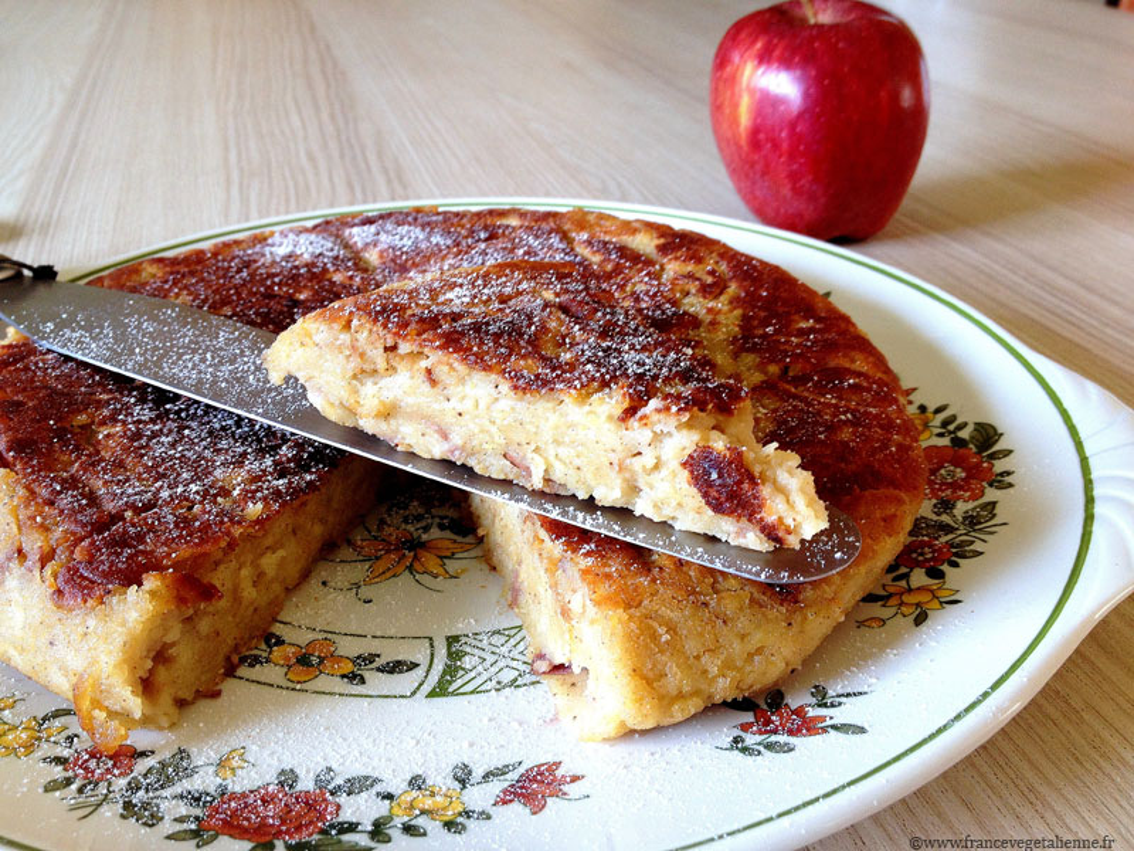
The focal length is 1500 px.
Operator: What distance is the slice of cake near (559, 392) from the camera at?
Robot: The camera is 28.9 cm from the slice of cake near (559, 392).
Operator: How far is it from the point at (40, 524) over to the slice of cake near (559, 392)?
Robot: It comes to 10.6 cm.
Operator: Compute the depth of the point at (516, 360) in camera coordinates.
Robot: Roughly 29.7 cm.
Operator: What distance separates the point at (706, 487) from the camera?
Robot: It's 27.8 cm away.
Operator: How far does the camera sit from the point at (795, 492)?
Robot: Roughly 27.5 cm from the viewpoint.
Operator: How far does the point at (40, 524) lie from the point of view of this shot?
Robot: Close to 29.8 cm.
